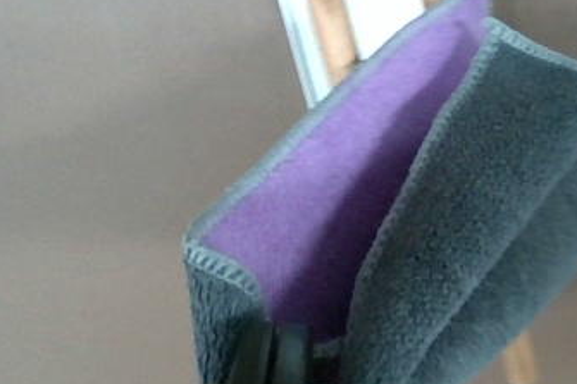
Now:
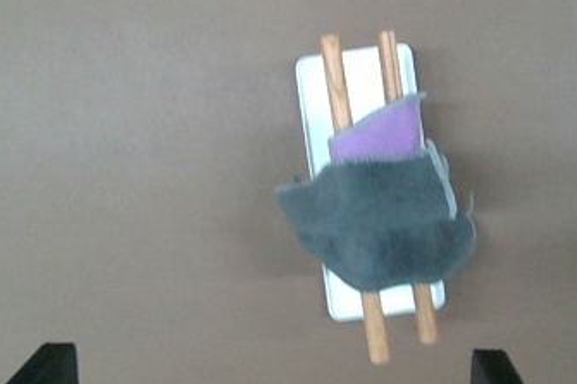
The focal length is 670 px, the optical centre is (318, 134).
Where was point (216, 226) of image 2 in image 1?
[178, 192]
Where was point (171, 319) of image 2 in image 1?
[140, 320]
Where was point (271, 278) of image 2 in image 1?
hidden
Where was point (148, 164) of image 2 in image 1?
[62, 111]
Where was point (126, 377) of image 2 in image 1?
out of view
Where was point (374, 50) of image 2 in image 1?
out of view
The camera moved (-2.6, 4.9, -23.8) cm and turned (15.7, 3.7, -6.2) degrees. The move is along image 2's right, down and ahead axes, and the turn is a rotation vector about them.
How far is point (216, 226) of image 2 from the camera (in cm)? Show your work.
Match in image 1: (178, 192)
Lens distortion: small
Without the rotation = (178, 192) rotated by (-15.7, -3.7, 6.2) degrees = (105, 369)
Disparity in y = 369 - 226 = 143 px
Pixels from centre = 369 - 134 = 235 px
Depth = (focal length * move down - pixels from centre * move ahead) / disparity = (670 * 4.9 - 235 * (-23.8)) / 143 = (3283 - (-5593)) / 143 = 8876 / 143 = 62.1 cm
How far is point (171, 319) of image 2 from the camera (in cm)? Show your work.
Match in image 1: (140, 320)
Lens distortion: small
Without the rotation = (140, 320) rotated by (-15.7, -3.7, 6.2) degrees = (34, 519)
Disparity in y = 519 - 319 = 200 px
Pixels from centre = 519 - 134 = 385 px
Depth = (focal length * move down - pixels from centre * move ahead) / disparity = (670 * 4.9 - 385 * (-23.8)) / 200 = (3283 - (-9163)) / 200 = 12446 / 200 = 62.2 cm
